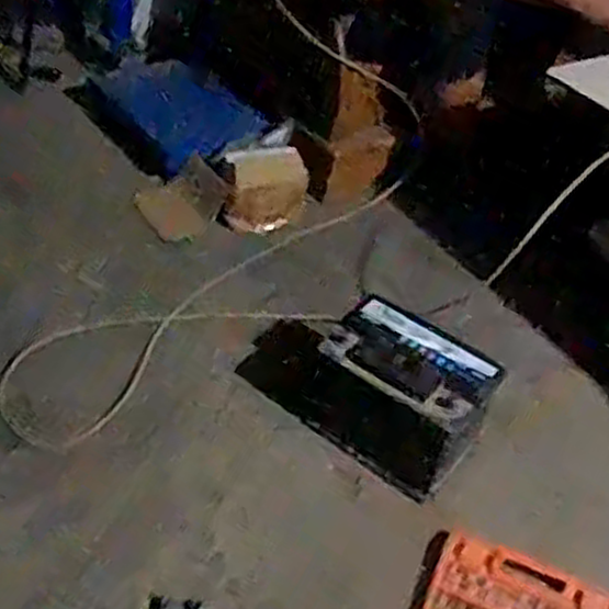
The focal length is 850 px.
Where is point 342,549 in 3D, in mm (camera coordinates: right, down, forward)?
(54, 348, 1222)

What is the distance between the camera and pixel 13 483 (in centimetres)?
124.2

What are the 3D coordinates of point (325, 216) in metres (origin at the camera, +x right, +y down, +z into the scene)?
(0.044, -0.190, 1.834)

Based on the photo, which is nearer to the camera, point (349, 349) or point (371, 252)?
point (349, 349)

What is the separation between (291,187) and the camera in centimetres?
179.7

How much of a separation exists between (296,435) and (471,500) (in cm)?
28.6

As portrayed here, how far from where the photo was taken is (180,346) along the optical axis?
4.822 feet

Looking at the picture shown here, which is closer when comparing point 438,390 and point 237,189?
point 438,390

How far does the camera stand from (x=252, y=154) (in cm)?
174.1

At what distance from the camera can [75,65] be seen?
6.973ft

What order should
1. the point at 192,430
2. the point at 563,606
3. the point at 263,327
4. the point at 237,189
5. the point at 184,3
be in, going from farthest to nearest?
the point at 184,3 → the point at 237,189 → the point at 263,327 → the point at 192,430 → the point at 563,606

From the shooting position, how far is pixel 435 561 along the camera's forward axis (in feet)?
3.950

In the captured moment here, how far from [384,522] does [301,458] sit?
0.545 ft

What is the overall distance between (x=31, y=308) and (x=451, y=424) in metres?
0.774

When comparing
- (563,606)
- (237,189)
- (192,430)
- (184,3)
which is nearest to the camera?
(563,606)

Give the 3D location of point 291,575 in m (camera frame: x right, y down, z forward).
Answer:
(-0.019, 0.375, 1.187)

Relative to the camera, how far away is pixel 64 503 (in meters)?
1.236

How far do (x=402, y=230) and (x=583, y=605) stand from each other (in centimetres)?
89.4

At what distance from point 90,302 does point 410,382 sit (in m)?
0.675

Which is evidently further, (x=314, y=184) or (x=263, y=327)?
(x=314, y=184)

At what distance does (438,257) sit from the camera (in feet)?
6.051

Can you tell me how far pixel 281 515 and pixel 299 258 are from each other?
0.704 meters

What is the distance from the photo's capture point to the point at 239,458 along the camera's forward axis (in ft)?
4.351
